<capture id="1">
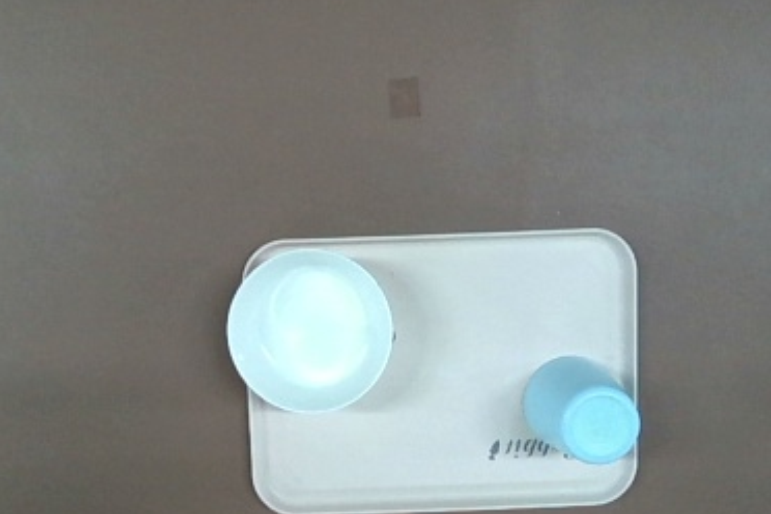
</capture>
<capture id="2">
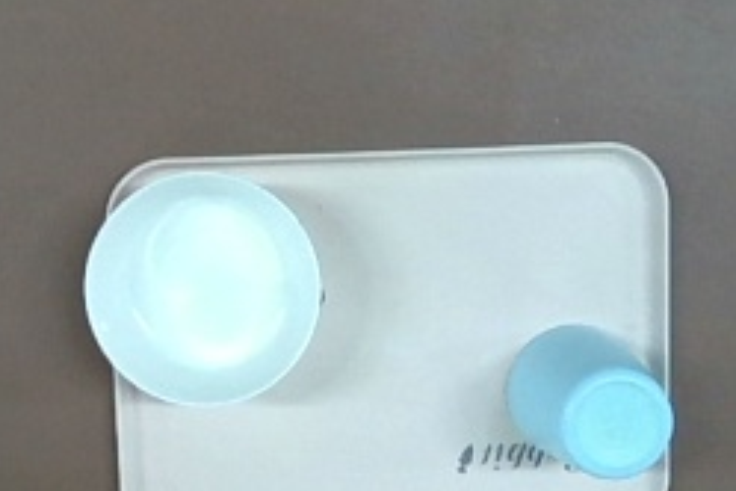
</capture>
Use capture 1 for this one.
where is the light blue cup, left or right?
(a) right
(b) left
(a)
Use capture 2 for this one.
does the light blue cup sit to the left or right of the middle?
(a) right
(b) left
(a)
